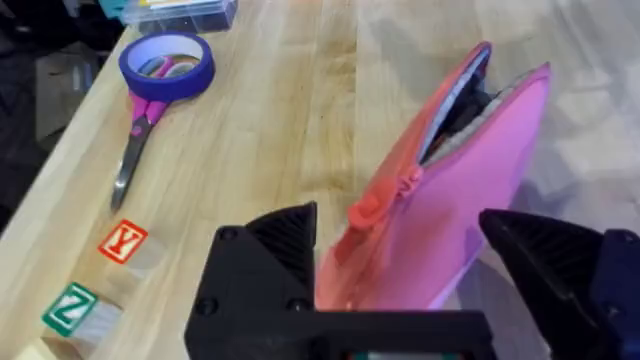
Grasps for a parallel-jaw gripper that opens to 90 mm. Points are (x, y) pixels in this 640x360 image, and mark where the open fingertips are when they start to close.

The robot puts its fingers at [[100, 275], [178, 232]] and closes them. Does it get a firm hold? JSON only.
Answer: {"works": true}

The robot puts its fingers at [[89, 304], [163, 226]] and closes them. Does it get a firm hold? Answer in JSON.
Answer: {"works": false, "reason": "blocked"}

